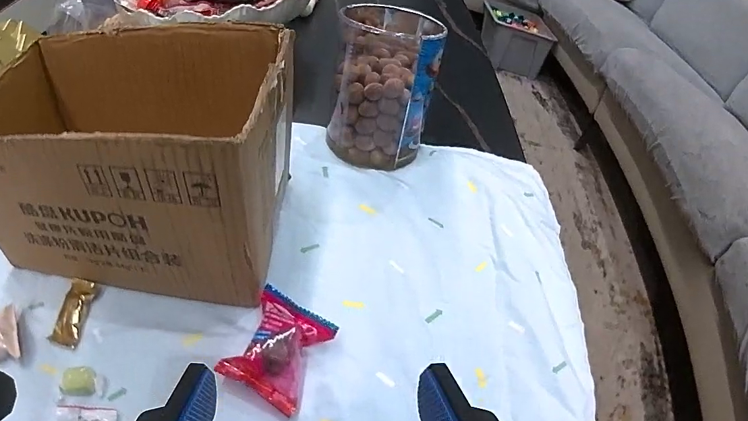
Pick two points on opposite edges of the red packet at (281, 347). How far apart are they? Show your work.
Real size ≈ 6.1 cm
Edge pixels: (254, 390), (305, 309)
Size in pixels = √((305 − 254)² + (390 − 309)²) = 96 px
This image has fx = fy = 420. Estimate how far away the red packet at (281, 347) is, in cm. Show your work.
Depth = focal length × real size ÷ size in pixels = 420 × 6.1 ÷ 96 = 26.7 cm
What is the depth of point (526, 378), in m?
0.271
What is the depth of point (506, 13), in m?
1.450
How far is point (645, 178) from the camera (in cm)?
77.4
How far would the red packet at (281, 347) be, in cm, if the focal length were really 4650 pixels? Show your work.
Depth = focal length × real size ÷ size in pixels = 4650 × 6.1 ÷ 96 = 295.5 cm
